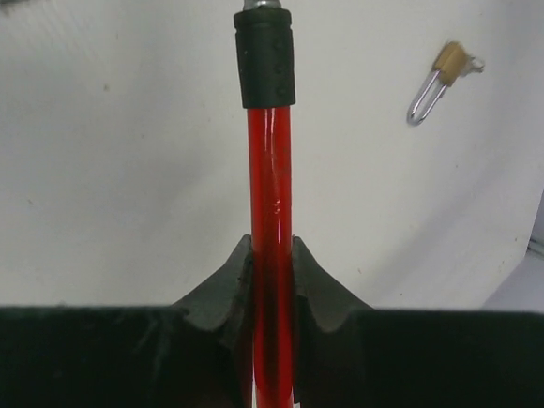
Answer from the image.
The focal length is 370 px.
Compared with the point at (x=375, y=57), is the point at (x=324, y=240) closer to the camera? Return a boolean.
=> false
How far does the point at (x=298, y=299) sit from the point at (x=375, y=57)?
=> 22.8 cm
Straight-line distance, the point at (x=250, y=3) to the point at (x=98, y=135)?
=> 11.2 cm
